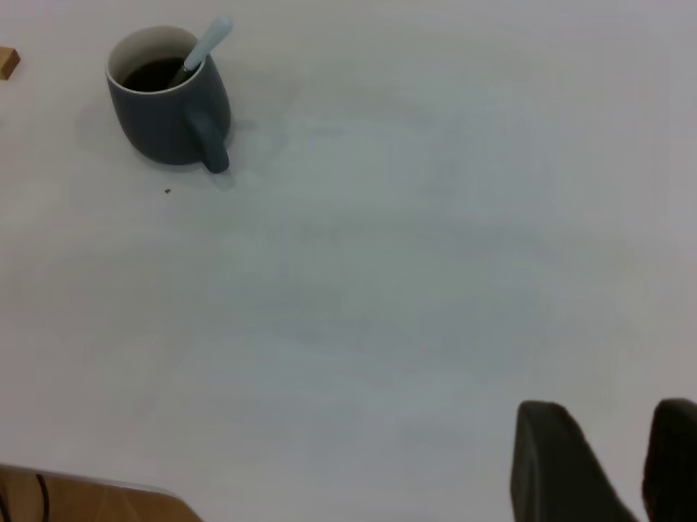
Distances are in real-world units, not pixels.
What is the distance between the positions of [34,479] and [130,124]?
278 mm

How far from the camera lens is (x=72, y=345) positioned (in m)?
0.504

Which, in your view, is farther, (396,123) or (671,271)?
(396,123)

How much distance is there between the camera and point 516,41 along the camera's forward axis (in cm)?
67.8

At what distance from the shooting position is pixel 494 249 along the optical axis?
1.816ft

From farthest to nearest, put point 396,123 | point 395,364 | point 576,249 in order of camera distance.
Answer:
point 396,123 → point 576,249 → point 395,364

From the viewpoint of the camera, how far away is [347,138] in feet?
2.003

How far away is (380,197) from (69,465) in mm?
320

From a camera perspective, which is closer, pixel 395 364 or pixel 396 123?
pixel 395 364

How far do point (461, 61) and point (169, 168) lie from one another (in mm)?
305

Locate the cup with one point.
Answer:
(163, 114)

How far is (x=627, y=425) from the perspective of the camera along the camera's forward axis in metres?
0.481

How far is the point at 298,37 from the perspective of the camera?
2.216 feet

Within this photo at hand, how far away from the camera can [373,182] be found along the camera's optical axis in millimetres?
586

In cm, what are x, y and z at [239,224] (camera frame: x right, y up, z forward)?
(-8.8, 3.6, 56.1)

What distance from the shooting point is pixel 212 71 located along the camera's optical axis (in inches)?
21.82

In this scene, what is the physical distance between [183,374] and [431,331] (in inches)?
7.53

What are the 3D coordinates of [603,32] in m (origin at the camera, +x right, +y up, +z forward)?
(0.269, 0.242, 0.688)
